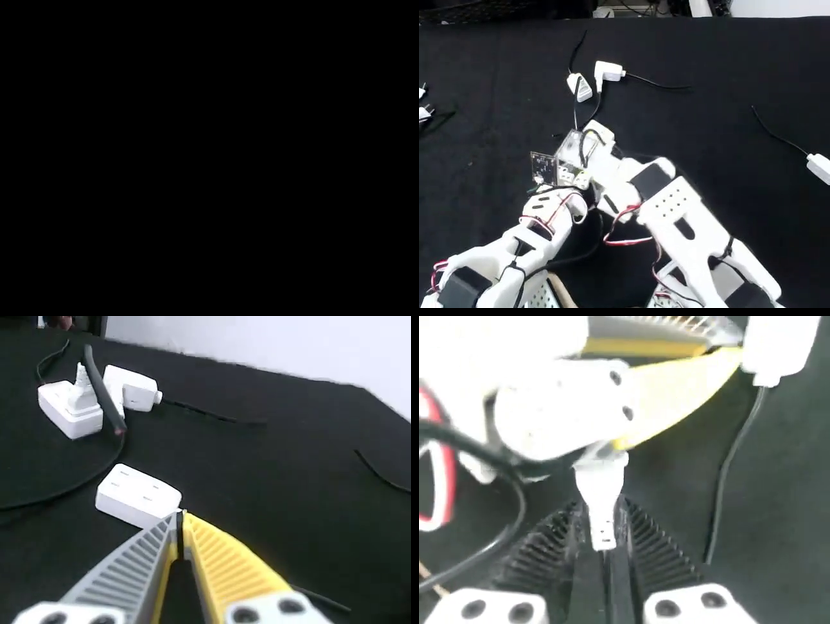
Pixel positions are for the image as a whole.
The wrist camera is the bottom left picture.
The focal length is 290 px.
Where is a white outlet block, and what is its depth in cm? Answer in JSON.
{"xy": [137, 497], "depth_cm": 18.3}
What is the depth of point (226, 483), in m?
0.253
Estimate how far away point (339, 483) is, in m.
0.315
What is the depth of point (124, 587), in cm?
8.6
